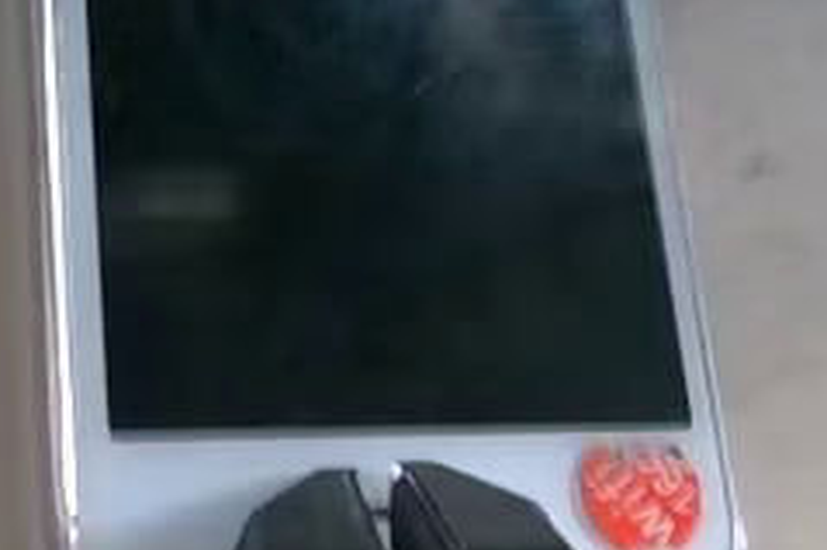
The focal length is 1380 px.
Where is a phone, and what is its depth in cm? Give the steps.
Location: (368, 219)
Edges: (42, 146), (664, 102)
Apparent size = sqrt((664 - 42)**2 + (146 - 102)**2) = 624 px
Real size ~ 5.3 cm
Depth = focal length * real size / apparent size = 1380 * 5.3 / 624 = 11.7 cm
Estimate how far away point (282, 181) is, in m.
0.110
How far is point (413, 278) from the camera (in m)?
0.109
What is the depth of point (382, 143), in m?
0.112
